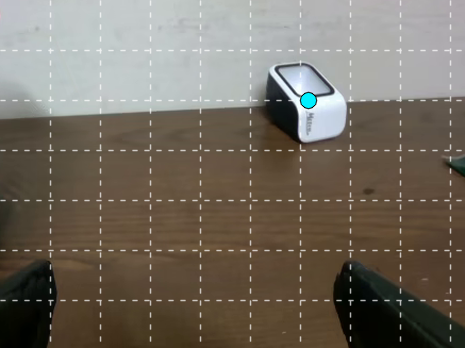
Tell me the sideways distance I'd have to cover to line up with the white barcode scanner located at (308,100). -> Right by 165 millimeters.
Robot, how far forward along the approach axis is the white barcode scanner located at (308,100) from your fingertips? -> 410 millimeters.
